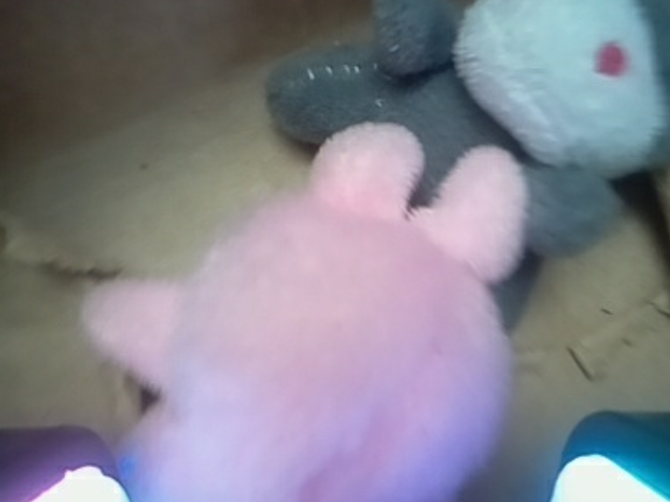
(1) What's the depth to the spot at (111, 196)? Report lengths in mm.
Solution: It's roughly 107 millimeters from the lens.
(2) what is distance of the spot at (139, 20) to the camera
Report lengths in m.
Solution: About 0.096 meters.
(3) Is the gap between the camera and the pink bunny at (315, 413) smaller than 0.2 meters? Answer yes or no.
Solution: yes
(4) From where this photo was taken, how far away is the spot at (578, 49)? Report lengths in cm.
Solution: It's 7.5 centimeters away.
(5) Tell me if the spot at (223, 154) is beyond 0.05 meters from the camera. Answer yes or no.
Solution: yes
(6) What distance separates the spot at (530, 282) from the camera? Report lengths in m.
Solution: About 0.112 meters from the camera.
